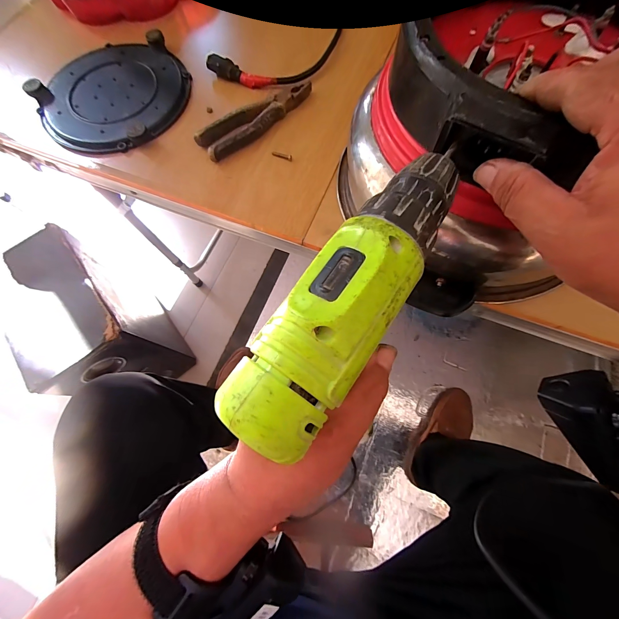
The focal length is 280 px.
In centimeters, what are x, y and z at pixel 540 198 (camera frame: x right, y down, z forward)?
(12.2, -5.9, 14.9)

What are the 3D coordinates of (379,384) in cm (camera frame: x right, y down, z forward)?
(3.9, 4.2, 15.7)

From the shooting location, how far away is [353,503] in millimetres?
679

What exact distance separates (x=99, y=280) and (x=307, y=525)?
2.372ft

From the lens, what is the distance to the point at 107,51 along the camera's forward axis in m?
0.40

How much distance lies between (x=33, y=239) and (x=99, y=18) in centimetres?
38.0

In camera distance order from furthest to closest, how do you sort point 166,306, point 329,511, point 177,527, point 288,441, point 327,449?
1. point 166,306
2. point 329,511
3. point 177,527
4. point 327,449
5. point 288,441

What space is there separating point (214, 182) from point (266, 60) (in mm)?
202

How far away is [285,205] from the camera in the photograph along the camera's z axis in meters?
0.33

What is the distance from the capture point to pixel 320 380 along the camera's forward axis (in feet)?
0.38

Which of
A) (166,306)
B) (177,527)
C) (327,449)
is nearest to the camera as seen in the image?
(327,449)

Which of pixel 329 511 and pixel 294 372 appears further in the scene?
pixel 329 511

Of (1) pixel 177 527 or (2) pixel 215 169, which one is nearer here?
(1) pixel 177 527

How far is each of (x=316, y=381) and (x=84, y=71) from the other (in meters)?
0.56

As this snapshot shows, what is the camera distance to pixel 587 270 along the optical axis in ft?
0.44

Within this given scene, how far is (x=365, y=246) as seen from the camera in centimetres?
12.7

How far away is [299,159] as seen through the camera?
34.8cm

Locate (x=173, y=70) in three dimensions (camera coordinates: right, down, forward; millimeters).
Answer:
(-191, -334, 394)

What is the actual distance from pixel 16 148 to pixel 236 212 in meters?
0.34

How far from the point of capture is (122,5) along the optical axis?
419mm

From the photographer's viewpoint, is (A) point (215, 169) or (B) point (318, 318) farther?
(A) point (215, 169)

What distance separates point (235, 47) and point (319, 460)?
53.2 centimetres

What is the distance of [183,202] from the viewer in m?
0.34
